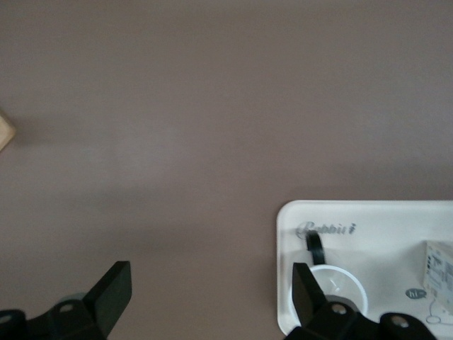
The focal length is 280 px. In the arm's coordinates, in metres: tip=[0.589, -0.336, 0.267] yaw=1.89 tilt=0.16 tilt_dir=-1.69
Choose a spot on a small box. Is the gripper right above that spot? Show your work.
Small box: pixel (437, 281)
Where the gripper would land: (248, 208)
Error right in the image ~ 0.248 m
Error up in the image ~ -0.087 m
Image right, in the arm's axes = (cos(yaw), sin(yaw)) = (cos(1.89), sin(1.89)) = (-0.314, 0.949)
Image up, in the arm's axes = (-sin(yaw), cos(yaw)) = (-0.949, -0.314)
Move = error right * image right + error up * image up = 0.248 * (-0.314, 0.949) + (-0.087) * (-0.949, -0.314) = (0.005, 0.263) m
Target = tip + move = (0.589, -0.336) + (0.005, 0.263) = (0.594, -0.073) m
Distance to move = sqrt(0.005**2 + 0.263**2) = 0.263 m
Lined up (within 0.02 m)? 0.263 >= 0.02, so no
